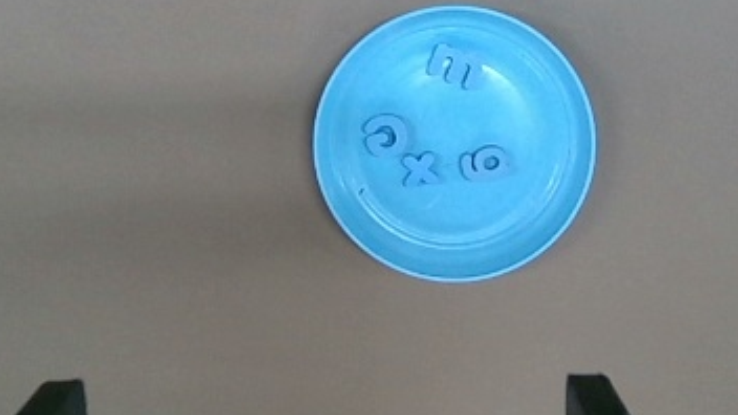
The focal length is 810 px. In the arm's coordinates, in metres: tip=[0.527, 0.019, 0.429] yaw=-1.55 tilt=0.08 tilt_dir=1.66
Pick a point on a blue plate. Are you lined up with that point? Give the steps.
Blue plate: pixel (456, 139)
Going straight down, the gripper lands at: (405, 106)
Error right in the picture ≈ 0.036 m
Error up in the picture ≈ -0.024 m
Picture right, in the arm's axes = (cos(yaw), sin(yaw)) = (cos(-1.55), sin(-1.55)) = (0.021, -1.000)
Picture up, in the arm's axes = (-sin(yaw), cos(yaw)) = (1.000, 0.021)
Move = error right · picture right + error up · picture up = 0.036 · (0.021, -1.000) + (-0.024) · (1.000, 0.021) = (-0.023, -0.037) m
New position = tip + move = (0.527, 0.019) + (-0.023, -0.037) = (0.504, -0.018) m
Distance to move = √((-0.023)² + (-0.037)²) = 0.044 m
Lined up (within 0.02 m)? 0.044 ≥ 0.02, so no
